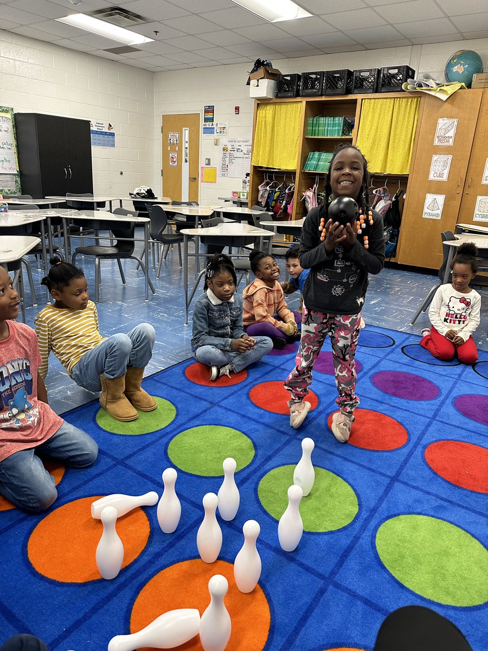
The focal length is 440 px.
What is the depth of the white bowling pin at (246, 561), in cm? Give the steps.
Edge pixels: (247, 521), (247, 593)
Real span ≈ 17.7 cm
Span in the image = 593 - 521 = 72 px
Distance from the camera = focal length * real span / span in the image = 440 * 17.7 / 72 = 108.2 cm
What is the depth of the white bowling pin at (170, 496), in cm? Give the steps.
Edge pixels: (169, 467), (168, 534)
Real span ≈ 19.2 cm
Span in the image = sqrt((169 - 168)^2 + (534 - 467)^2) = 67 px
Distance from the camera = focal length * real span / span in the image = 440 * 19.2 / 67 = 126.1 cm
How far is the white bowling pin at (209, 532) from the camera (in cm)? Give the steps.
Edge pixels: (210, 492), (210, 563)
Real span ≈ 18.8 cm
Span in the image = 563 - 492 = 71 px
Distance from the camera = focal length * real span / span in the image = 440 * 18.8 / 71 = 116.5 cm
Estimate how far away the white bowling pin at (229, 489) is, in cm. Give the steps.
Edge pixels: (228, 457), (228, 521)
Real span ≈ 19.3 cm
Span in the image = 521 - 457 = 64 px
Distance from the camera = focal length * real span / span in the image = 440 * 19.3 / 64 = 132.7 cm
